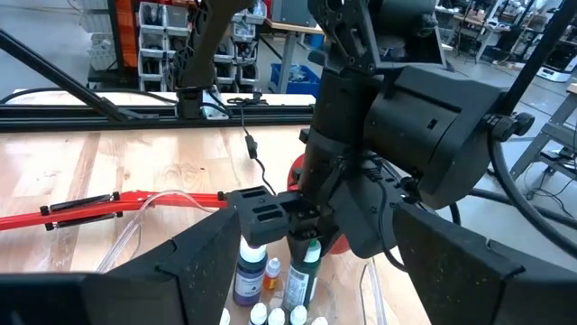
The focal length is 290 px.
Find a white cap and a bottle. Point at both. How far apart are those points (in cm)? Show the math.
White cap: at (299, 311), depth ≈ 31.9 cm
Bottle: at (299, 287), depth ≈ 31.1 cm
Difference in the image plane ≈ 3.1 cm
Depth difference = 31.9 - 31.1 = 0.8 cm
Distance = √(difference in the image plane² + depth difference²) = √(3.1² + 0.8²) = 3.2 cm
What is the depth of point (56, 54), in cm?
288.5
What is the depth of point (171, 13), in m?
2.175
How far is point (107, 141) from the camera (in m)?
0.568
